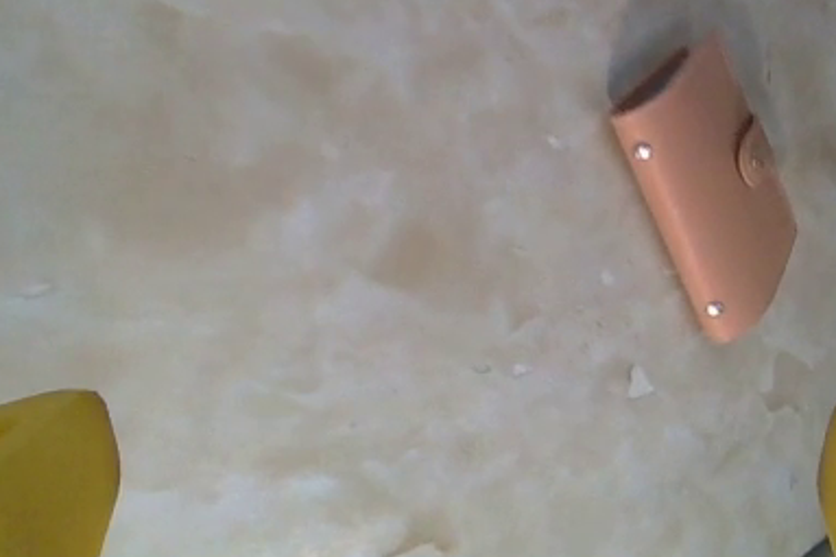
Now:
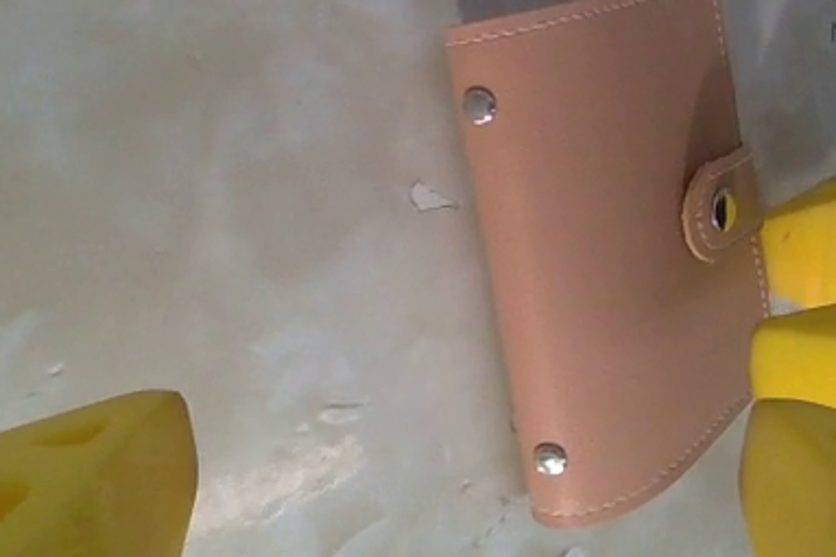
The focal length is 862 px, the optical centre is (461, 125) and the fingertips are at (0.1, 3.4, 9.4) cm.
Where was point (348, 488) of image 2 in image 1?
[523, 294]
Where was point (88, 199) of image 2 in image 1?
[413, 117]
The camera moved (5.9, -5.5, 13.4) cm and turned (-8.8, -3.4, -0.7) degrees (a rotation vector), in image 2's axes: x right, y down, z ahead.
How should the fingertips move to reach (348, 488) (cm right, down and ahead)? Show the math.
Same point in image 1: (523, 294)
Lens distortion: small
Without the rotation = (523, 294) rotated by (8.8, 3.4, 0.7) degrees = (572, 161)
Shift in y = 161 - 488 = -327 px
Pixels from centre = 161 - 125 = 36 px
Depth = (focal length · move down - pixels from centre · move ahead) / shift = (862 · (-5.5) - 36 · 13.4) / (-327) = (-4741 - 482.4) / (-327) = -5223.4 / (-327) = 16.0 cm
Right of the camera = (x - centre x) · depth / focal length = (348 - 461) · 16.0 / 862 = -2.1 cm
Down from the camera = (y - centre y) · depth / focal length = (488 - 125) · 16.0 / 862 = 6.7 cm
From the fingertips = (right, down, depth) - fingertips = (-2.1, 6.7, 16.0) - (0.1, 3.4, 9.4) = (-2.2, 3.3, 6.6) cm
Between the fingers? no
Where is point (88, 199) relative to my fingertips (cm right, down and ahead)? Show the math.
Same point in image 1: (413, 117)
Lens distortion: small
Without the rotation = (413, 117) rotated by (8.8, 3.4, 0.7) degrees = (465, -17)
Shift in x = 465 - 88 = 377 px
Pixels from centre = 465 - 461 = 4 px
Depth = (focal length · move right - pixels from centre · move ahead) / shift = (862 · 5.9 - 4 · 13.4) / 377 = (5085.8 - 53.6) / 377 = 5032.2 / 377 = 13.3 cm
Right of the camera = (x - centre x) · depth / focal length = (88 - 461) · 13.3 / 862 = -5.8 cm
Down from the camera = (y - centre y) · depth / focal length = (199 - 125) · 13.3 / 862 = 1.1 cm
From the fingertips = (right, down, depth) - fingertips = (-5.8, 1.1, 13.3) - (0.1, 3.4, 9.4) = (-5.9, -2.3, 3.9) cm
Between the fingers? no
